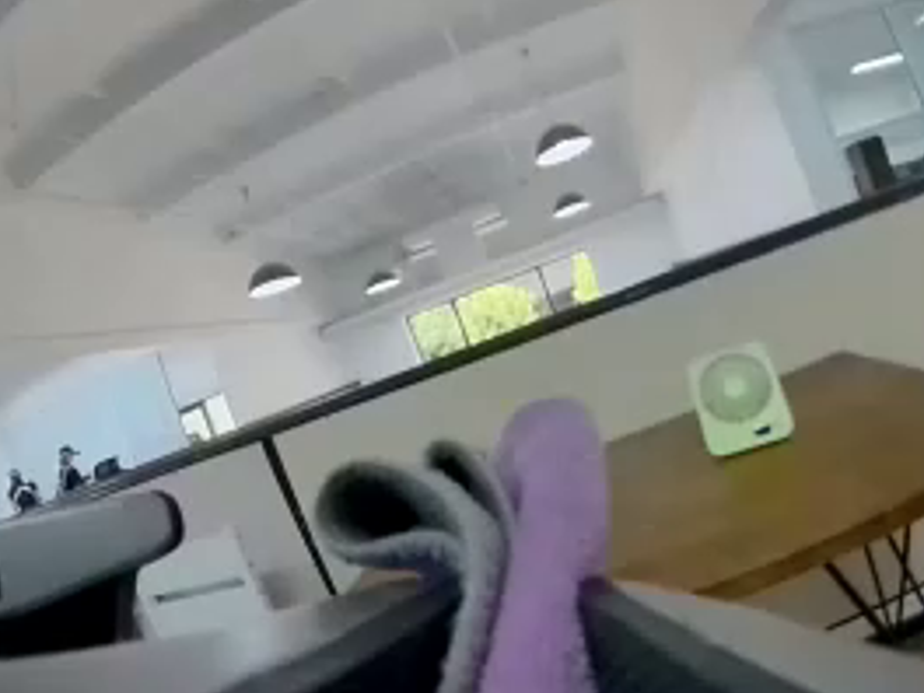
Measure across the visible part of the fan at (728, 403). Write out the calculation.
Physical span ~ 14.1 cm
Edges: (697, 414), (783, 385)
Span in pixels = sqrt((783 - 697)**2 + (414 - 385)**2) = 91 px
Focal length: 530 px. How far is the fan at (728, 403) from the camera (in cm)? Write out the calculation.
Distance = focal length * physical span / span in pixels = 530 * 14.1 / 91 = 82.1 cm
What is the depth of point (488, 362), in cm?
109.0
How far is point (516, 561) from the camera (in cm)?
10.1
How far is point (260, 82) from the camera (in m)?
3.87
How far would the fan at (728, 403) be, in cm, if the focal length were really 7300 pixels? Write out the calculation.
Distance = focal length * physical span / span in pixels = 7300 * 14.1 / 91 = 1131.1 cm
